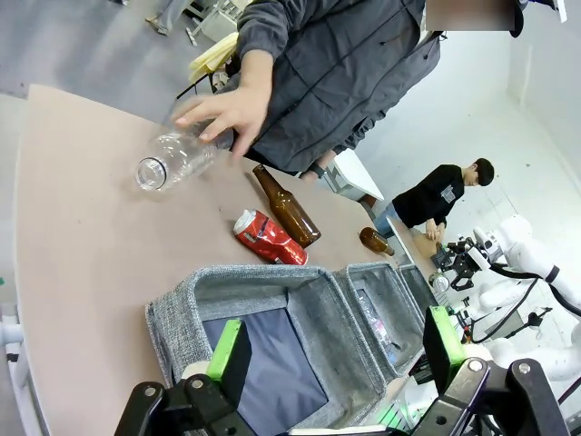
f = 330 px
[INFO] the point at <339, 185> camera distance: 62.3 inches
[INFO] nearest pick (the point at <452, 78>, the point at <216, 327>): The point at <216, 327>
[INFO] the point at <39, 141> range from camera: 11.4 inches
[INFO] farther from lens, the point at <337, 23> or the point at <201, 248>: The point at <337, 23>
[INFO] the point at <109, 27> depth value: 87.5 inches
